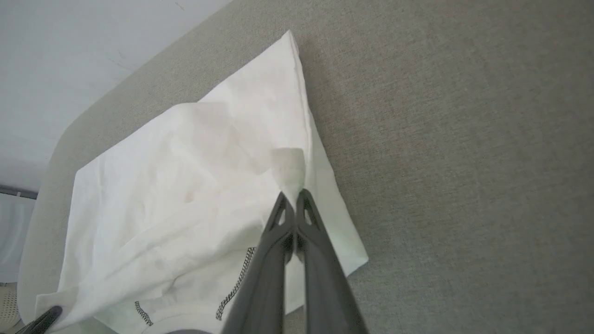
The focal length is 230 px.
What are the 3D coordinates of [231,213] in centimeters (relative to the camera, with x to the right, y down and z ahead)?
(-4.6, 3.3, 16.4)

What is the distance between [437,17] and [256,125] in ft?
0.526

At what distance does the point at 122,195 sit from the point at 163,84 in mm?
170

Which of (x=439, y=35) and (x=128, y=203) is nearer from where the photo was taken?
(x=439, y=35)

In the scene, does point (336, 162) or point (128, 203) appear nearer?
point (336, 162)

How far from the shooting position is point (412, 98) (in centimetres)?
15.5

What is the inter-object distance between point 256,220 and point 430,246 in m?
0.106

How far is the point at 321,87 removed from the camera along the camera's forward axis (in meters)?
0.190

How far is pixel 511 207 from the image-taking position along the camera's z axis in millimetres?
115

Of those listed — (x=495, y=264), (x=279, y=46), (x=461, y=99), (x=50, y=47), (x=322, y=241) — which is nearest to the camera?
(x=322, y=241)

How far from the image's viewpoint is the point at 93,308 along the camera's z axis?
0.674 feet

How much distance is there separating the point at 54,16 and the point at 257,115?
0.617 meters

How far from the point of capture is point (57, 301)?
0.220 metres

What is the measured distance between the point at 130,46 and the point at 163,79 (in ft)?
1.119

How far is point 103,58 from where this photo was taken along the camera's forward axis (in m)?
0.565

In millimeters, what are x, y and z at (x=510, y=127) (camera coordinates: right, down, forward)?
(122, -22, 125)

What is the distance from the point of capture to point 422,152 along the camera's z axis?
14.3 centimetres

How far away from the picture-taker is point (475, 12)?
0.155 metres

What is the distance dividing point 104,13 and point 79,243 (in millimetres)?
493

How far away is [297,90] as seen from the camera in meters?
0.175

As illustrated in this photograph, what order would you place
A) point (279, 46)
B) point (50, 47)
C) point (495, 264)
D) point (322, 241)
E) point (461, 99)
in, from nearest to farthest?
point (322, 241) < point (495, 264) < point (461, 99) < point (279, 46) < point (50, 47)

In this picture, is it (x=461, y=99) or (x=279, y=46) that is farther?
(x=279, y=46)

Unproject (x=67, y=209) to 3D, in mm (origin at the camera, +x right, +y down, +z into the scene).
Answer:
(-352, 66, 338)
